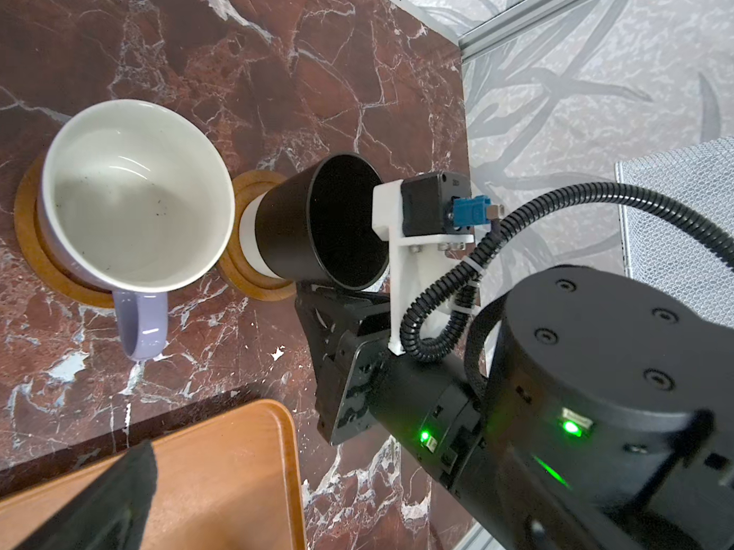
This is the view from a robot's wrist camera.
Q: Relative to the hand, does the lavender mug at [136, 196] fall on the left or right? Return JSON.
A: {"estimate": "left"}
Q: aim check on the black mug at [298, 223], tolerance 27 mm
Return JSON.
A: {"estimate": true}
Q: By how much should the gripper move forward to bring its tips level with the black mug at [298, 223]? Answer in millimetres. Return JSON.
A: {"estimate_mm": 154}
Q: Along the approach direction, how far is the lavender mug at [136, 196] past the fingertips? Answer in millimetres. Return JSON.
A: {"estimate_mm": 183}
